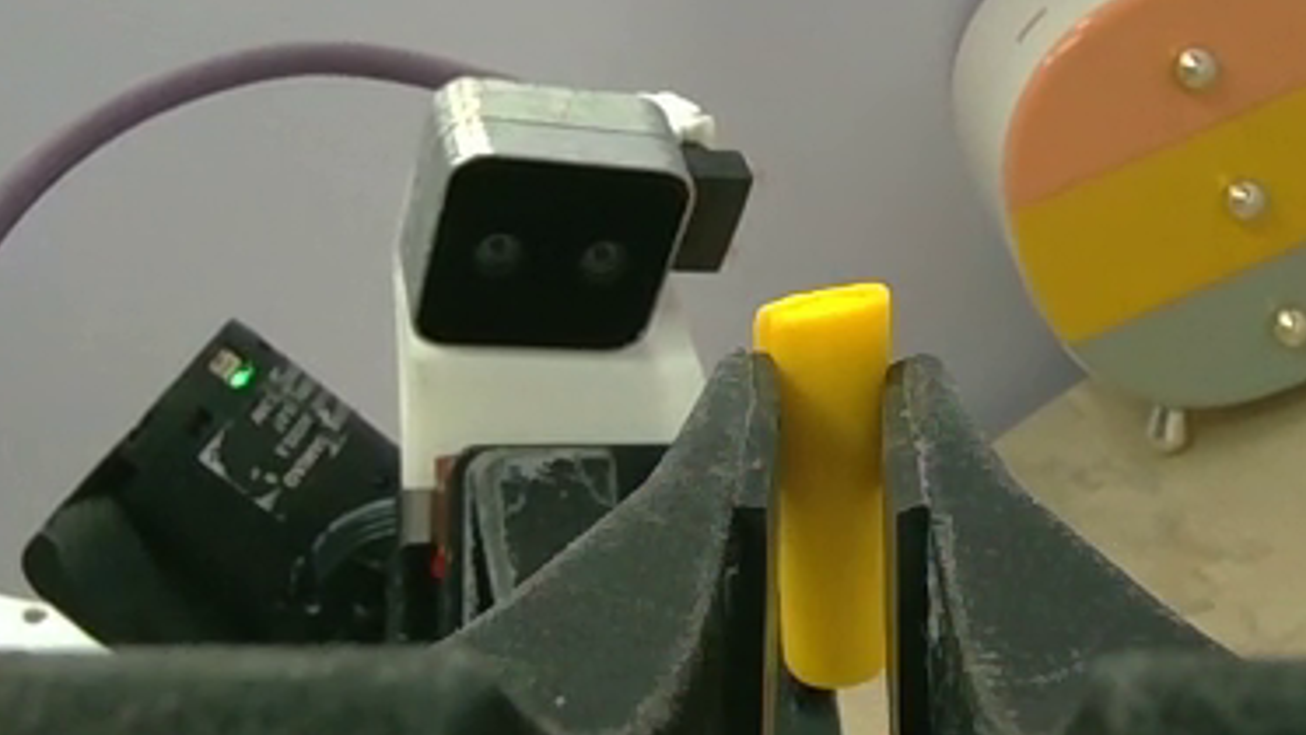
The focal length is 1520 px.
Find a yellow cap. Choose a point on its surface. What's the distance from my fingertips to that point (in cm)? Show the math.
Where the fingertips would meet: at (835, 388), depth ≈ 15.0 cm
Yellow cap: at (817, 330), depth ≈ 13.7 cm
Forward = object depth − fingertip depth = 13.7 − 15.0 = -1.3 cm
Right of the fingertips ≈ -0.2 cm
Down from the fingertips ≈ -0.6 cm
Total distance = √(forward² + right² + down²) = √((-1.3)² + (-0.2)² + (-0.6)²) = 1.4 cm
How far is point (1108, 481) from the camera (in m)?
0.831
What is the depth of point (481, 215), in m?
0.245
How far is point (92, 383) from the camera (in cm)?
71.5
